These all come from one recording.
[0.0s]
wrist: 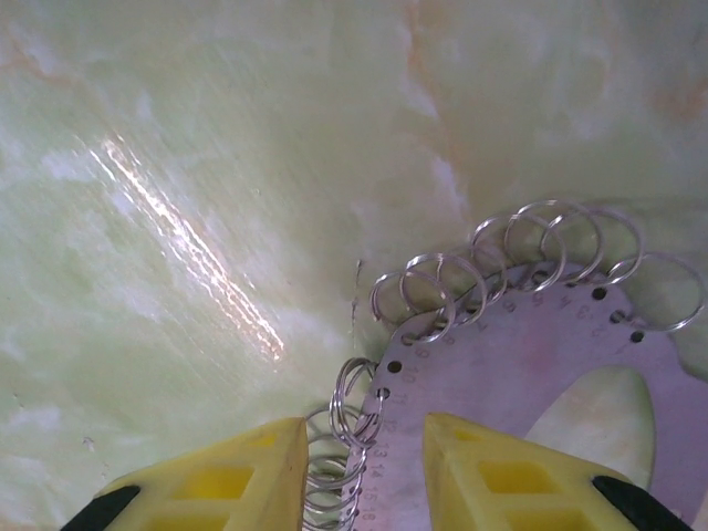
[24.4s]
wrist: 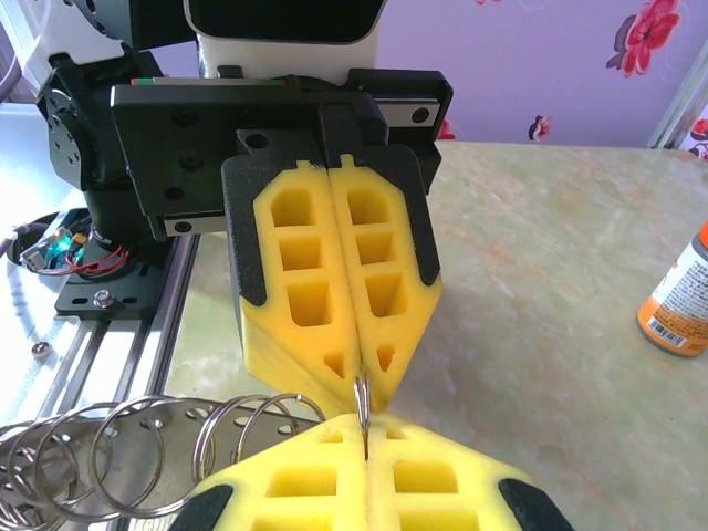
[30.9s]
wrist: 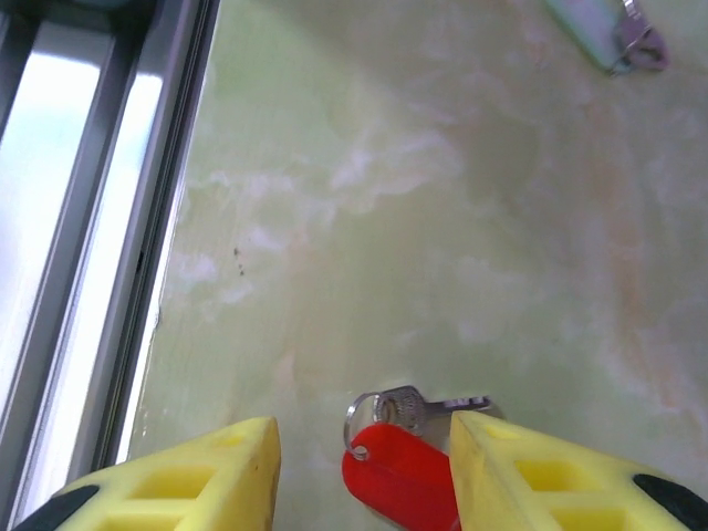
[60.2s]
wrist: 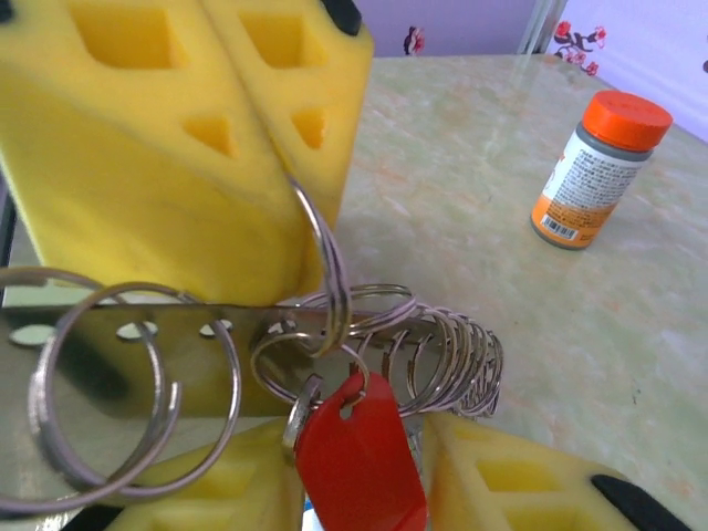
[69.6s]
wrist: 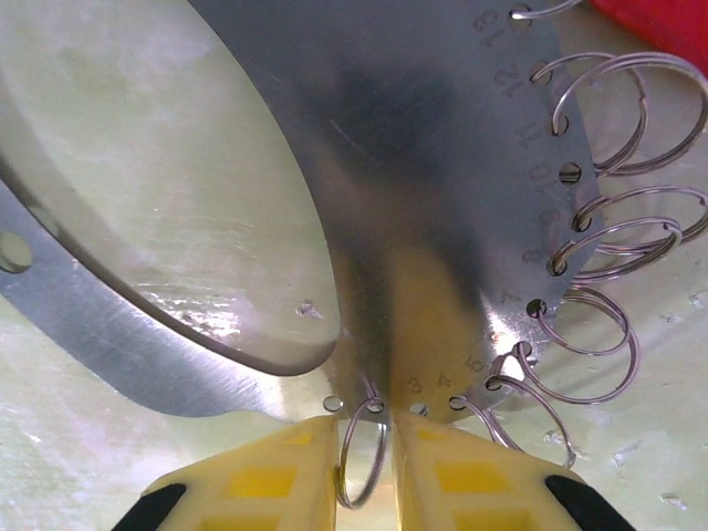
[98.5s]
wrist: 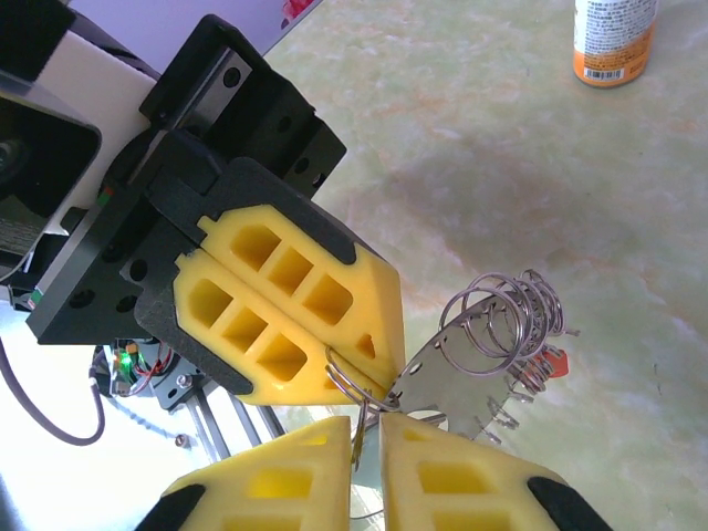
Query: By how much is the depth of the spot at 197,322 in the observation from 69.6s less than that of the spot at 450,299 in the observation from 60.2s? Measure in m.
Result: 0.196 meters
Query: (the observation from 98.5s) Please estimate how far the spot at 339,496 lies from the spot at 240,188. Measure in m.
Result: ~0.075 meters
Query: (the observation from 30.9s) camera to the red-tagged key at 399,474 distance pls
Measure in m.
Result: ~0.115 meters
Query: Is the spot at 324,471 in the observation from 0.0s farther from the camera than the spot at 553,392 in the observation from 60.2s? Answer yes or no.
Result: no
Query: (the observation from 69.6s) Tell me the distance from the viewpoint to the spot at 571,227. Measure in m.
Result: ~0.086 meters
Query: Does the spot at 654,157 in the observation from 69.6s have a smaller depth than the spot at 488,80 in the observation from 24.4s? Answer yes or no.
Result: yes
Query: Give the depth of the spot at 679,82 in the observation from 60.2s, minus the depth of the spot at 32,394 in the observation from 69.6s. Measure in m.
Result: 0.459 meters
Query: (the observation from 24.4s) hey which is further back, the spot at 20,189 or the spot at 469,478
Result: the spot at 20,189
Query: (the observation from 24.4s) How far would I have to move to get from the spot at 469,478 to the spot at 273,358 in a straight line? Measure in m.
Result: ~0.052 meters
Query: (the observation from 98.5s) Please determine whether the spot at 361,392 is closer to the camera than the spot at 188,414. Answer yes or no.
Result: yes
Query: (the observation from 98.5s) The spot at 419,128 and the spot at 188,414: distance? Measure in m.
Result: ~0.335 meters
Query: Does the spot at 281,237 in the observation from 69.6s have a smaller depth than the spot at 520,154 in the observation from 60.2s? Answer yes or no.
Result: yes
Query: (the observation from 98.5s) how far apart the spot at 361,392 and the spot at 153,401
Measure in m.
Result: ~0.369 meters
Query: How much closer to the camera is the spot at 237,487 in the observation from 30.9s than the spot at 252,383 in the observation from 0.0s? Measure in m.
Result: 0.065 meters
